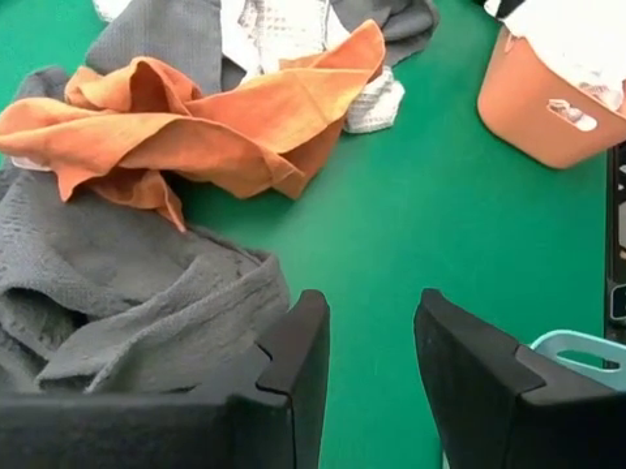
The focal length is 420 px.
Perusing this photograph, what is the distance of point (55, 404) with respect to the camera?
36 mm

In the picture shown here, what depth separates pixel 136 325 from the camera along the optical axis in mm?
244

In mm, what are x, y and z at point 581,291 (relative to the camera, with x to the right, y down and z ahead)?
(310, 66, 472)

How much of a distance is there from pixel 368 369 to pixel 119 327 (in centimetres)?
21.0

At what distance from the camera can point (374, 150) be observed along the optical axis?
469 mm

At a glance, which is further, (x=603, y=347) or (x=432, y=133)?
(x=432, y=133)

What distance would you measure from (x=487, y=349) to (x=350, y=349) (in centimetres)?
31.1

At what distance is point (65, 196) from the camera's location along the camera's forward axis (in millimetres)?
302

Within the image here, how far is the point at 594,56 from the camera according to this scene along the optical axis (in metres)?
0.495

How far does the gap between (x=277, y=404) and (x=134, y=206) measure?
12.29 inches

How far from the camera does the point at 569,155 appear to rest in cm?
49.0

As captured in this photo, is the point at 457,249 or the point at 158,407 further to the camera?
the point at 457,249

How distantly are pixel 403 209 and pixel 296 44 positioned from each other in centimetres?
19.6

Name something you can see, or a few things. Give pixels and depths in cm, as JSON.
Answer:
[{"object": "dark grey towel", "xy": [81, 293], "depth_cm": 24.9}]

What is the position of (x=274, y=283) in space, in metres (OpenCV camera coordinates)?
(-0.026, 0.033, 0.290)

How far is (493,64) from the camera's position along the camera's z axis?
528 mm

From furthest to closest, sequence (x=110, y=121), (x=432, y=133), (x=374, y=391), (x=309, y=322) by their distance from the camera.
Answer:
(x=432, y=133) → (x=374, y=391) → (x=110, y=121) → (x=309, y=322)

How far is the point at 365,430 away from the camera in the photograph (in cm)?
34.5
